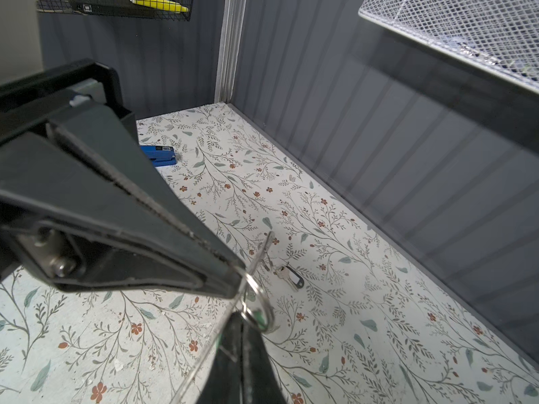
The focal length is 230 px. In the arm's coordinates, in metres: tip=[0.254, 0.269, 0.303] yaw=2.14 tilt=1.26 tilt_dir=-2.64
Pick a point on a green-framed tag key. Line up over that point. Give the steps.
Green-framed tag key: pixel (257, 315)
Where the gripper would land: (194, 402)
Error right in the picture ≈ 0.006 m
Error up in the picture ≈ 0.001 m
Picture right, in the arm's axes = (cos(yaw), sin(yaw)) = (cos(2.14), sin(2.14)) = (-0.539, 0.842)
Picture up, in the arm's axes = (-sin(yaw), cos(yaw)) = (-0.842, -0.539)
Move = error right × picture right + error up × picture up = 0.006 × (-0.539, 0.842) + 0.001 × (-0.842, -0.539) = (-0.004, 0.005) m
Goal = tip + move = (0.254, 0.269) + (-0.004, 0.005) = (0.250, 0.274) m
Distance to move = √((-0.004)² + 0.005²) = 0.006 m
Already lined up (within 0.02 m)? 0.006 < 0.02, so yes
